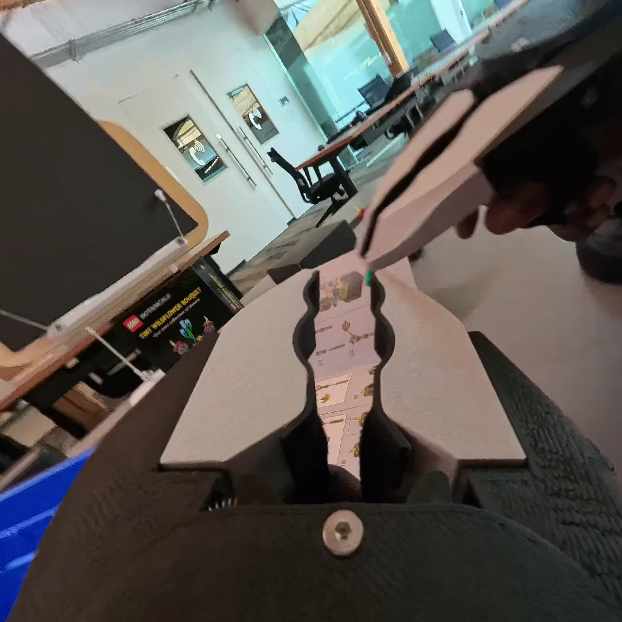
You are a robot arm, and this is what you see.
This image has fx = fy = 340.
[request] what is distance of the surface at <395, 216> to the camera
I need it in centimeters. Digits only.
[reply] 12.8
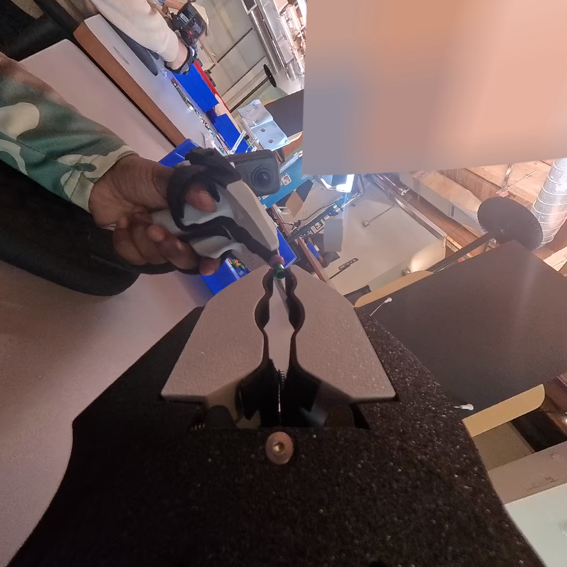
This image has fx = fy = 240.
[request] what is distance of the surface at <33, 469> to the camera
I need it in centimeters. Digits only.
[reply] 11.1
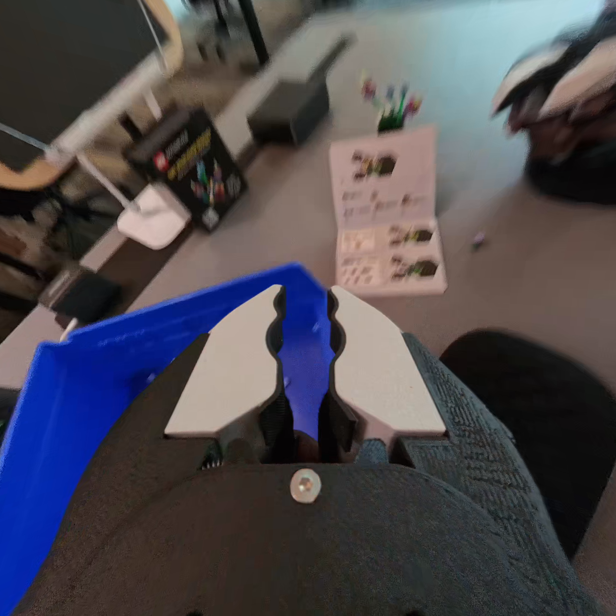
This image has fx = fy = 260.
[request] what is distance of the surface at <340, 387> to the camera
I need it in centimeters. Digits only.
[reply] 7.3
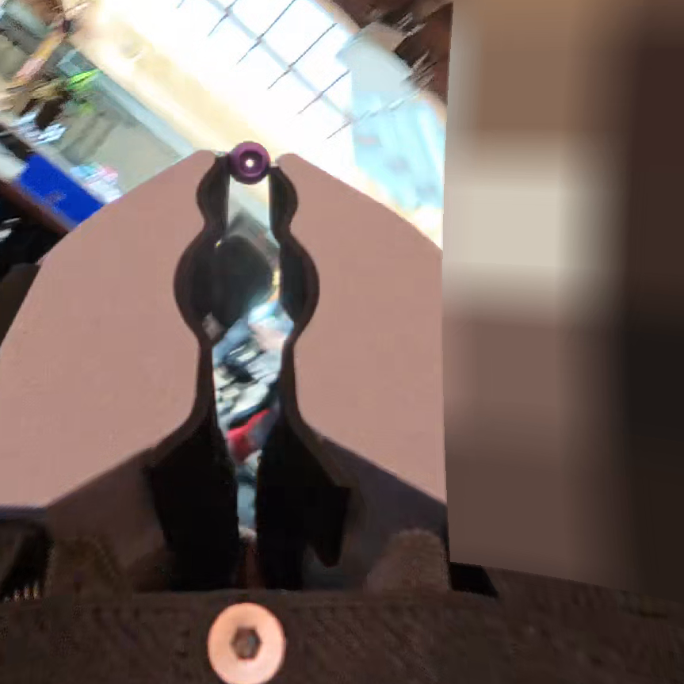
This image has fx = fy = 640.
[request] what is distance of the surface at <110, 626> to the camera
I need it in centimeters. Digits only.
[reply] 5.4
